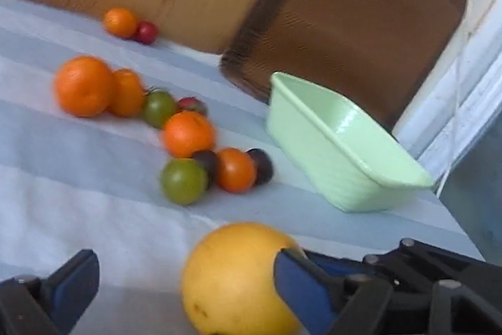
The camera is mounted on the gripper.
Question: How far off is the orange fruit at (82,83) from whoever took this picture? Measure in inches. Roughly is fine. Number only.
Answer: 10

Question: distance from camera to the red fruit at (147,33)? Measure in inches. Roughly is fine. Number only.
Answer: 19

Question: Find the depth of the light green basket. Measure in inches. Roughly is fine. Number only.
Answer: 13

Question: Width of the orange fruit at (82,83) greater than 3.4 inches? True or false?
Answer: false

